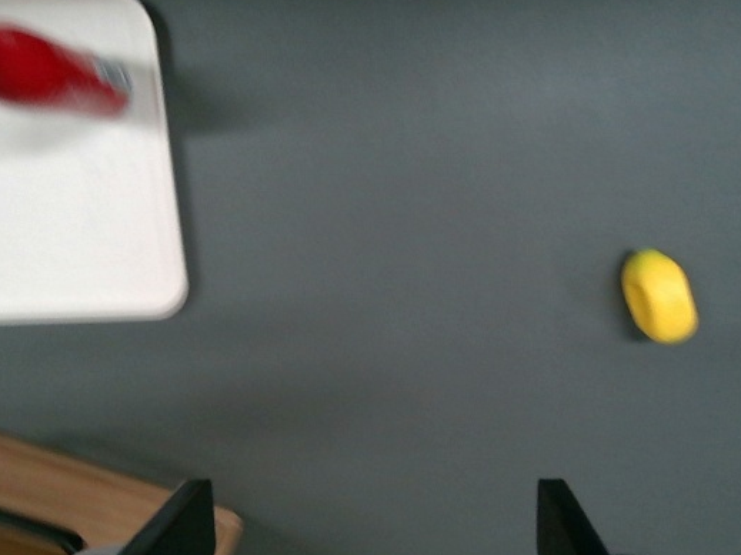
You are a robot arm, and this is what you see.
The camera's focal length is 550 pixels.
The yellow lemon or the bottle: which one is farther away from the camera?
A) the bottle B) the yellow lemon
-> B) the yellow lemon
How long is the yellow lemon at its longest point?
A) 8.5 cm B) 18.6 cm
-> A) 8.5 cm
